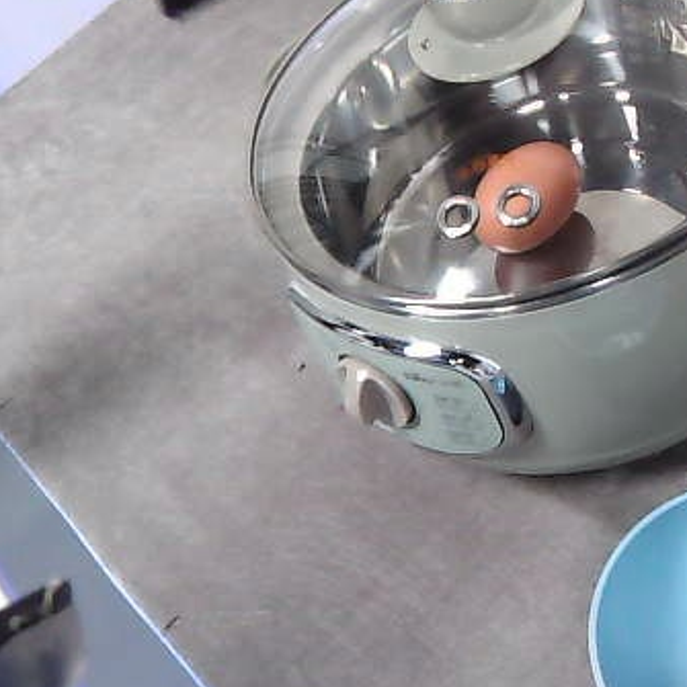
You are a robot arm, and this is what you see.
What's the along-axis gap between the gripper tips and the brown egg at (528, 193)? I need it in cm. No need to be exact. Tell me briefly. About 31 cm along the axis.
The lid at (679, 83) — how much sideways and how much up or down to line up? I need it in cm. No need to be exact. Tell me briefly. 13 cm right and 7 cm up, roughly.
how far is the brown egg at (528, 193) off the gripper centerline, left or right? I need it in cm. No need to be exact. Tell me briefly. Around 6 cm right.
Along the approach vector, what's the offset from the TCP to the lid at (679, 83)? I need it in cm. No need to be exact. Tell me briefly. 34 cm from the fingertips.
In the end effector frame, what up/down move lines me up with the brown egg at (528, 193)? I need it in cm. No need to be exact. Answer in a sentence. Offset is 2 cm up.
